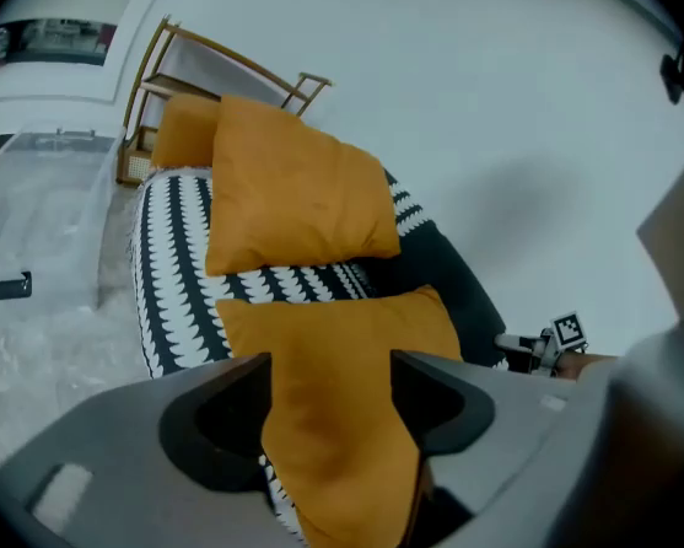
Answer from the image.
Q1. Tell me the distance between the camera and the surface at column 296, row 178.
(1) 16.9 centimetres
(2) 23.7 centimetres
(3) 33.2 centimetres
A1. 3

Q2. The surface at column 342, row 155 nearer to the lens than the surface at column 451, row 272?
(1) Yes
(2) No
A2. 1

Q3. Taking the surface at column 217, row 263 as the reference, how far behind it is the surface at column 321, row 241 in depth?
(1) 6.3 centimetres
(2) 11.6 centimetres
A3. 2

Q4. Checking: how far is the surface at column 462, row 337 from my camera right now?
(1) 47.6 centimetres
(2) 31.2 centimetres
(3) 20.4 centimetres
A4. 1

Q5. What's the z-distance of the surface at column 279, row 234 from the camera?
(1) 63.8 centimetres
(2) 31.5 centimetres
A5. 2

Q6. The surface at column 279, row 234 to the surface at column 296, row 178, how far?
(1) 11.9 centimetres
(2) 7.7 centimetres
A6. 1

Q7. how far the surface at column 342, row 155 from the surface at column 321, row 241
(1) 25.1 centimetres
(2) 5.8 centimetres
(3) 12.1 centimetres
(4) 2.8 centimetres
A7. 1

